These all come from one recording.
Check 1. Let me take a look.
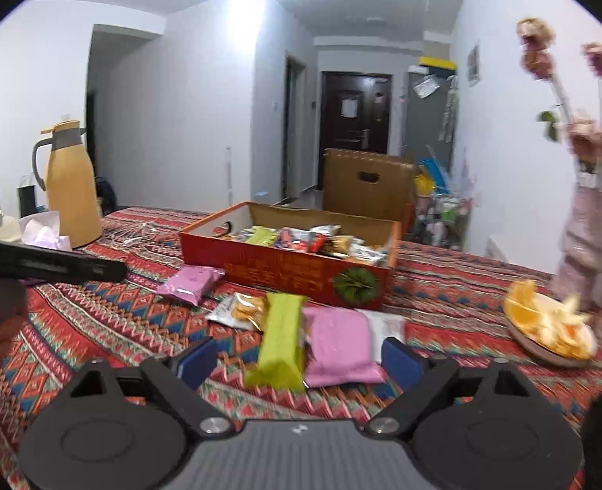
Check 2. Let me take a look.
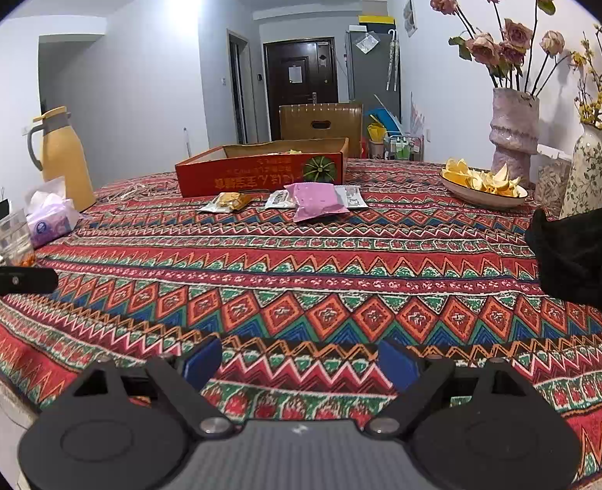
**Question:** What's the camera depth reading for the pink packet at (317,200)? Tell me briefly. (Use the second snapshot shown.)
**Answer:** Close to 39.6 centimeters.

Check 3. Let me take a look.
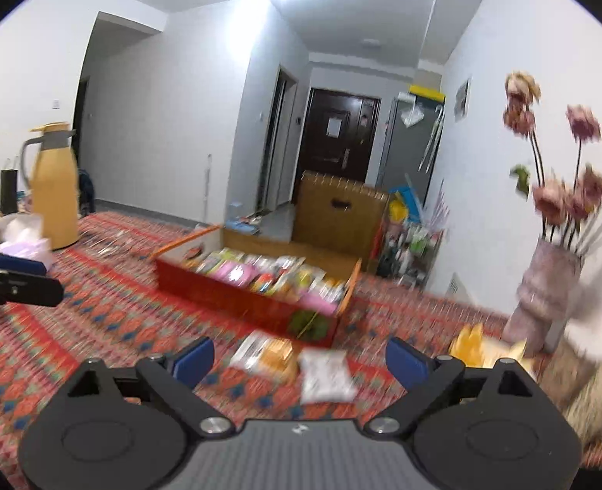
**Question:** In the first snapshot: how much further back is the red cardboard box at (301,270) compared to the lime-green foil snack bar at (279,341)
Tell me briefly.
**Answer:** Just about 10.4 centimeters.

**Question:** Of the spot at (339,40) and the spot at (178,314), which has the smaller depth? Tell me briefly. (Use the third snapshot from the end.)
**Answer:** Looks like the spot at (178,314).

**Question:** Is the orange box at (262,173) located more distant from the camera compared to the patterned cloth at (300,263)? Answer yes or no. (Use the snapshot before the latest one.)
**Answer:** Yes

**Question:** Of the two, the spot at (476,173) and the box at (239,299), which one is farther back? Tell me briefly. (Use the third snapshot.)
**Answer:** Looks like the spot at (476,173).

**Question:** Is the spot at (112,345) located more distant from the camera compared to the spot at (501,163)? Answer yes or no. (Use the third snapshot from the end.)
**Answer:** No

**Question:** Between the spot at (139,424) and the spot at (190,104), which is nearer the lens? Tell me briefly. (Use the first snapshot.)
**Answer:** The spot at (139,424) is closer to the camera.

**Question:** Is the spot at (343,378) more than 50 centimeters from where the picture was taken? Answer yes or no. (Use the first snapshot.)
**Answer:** No

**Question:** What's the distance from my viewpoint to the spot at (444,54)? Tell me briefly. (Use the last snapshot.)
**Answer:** About 249.1 centimeters.

